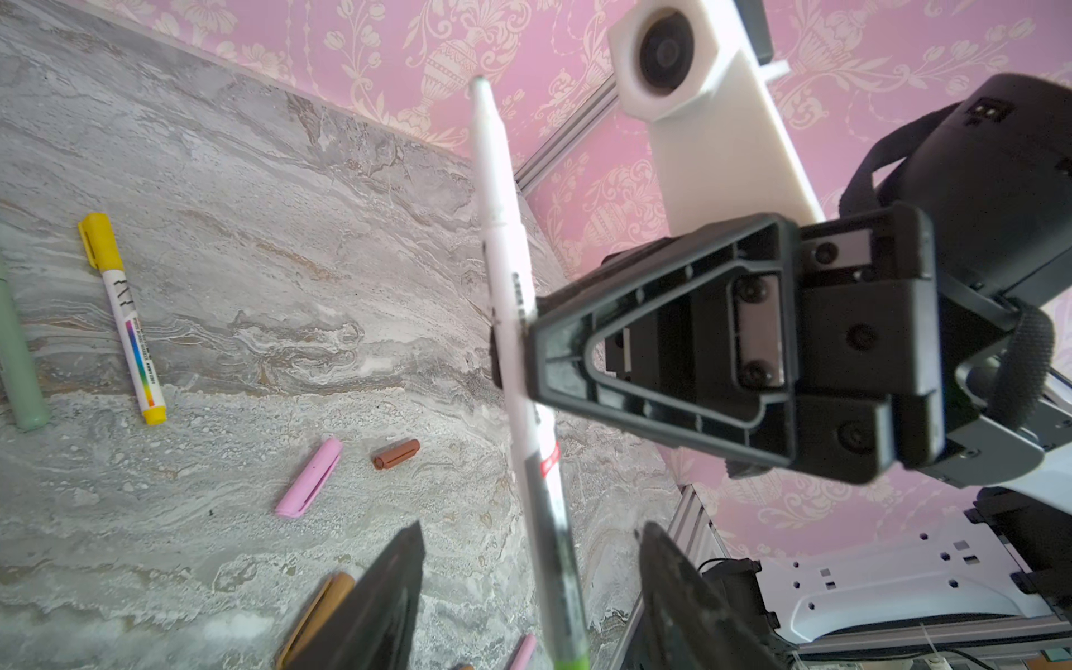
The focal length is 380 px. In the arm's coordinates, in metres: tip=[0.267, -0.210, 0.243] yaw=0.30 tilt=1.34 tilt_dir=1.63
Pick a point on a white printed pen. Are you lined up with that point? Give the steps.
White printed pen: at (534, 452)
Going straight down, the gripper lands at: (528, 546)
Error right in the picture ≈ -0.018 m
Error up in the picture ≈ 0.010 m
Picture right, in the arm's axes = (cos(yaw), sin(yaw)) = (cos(0.30), sin(0.30)) = (0.955, 0.296)
Picture up, in the arm's axes = (-sin(yaw), cos(yaw)) = (-0.296, 0.955)
Move = error right × picture right + error up × picture up = -0.018 × (0.955, 0.296) + 0.010 × (-0.296, 0.955) = (-0.020, 0.004) m
Target = tip + move = (0.267, -0.210) + (-0.020, 0.004) = (0.247, -0.206) m
Length of the move = √((-0.020)² + 0.004²) = 0.02040 m
Lined up (within 0.02 m)? 0.02040 ≥ 0.02, so no
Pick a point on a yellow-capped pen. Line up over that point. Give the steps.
Yellow-capped pen: at (98, 238)
Going straight down, the gripper lands at: (528, 546)
Error right in the picture ≈ -0.174 m
Error up in the picture ≈ 0.186 m
Picture right, in the arm's axes = (cos(yaw), sin(yaw)) = (cos(0.30), sin(0.30)) = (0.955, 0.296)
Picture up, in the arm's axes = (-sin(yaw), cos(yaw)) = (-0.296, 0.955)
Move = error right × picture right + error up × picture up = -0.174 × (0.955, 0.296) + 0.186 × (-0.296, 0.955) = (-0.221, 0.126) m
Target = tip + move = (0.267, -0.210) + (-0.221, 0.126) = (0.046, -0.084) m
Length of the move = √((-0.221)² + 0.126²) = 0.254 m
Already lined up (within 0.02 m)? 0.254 ≥ 0.02, so no
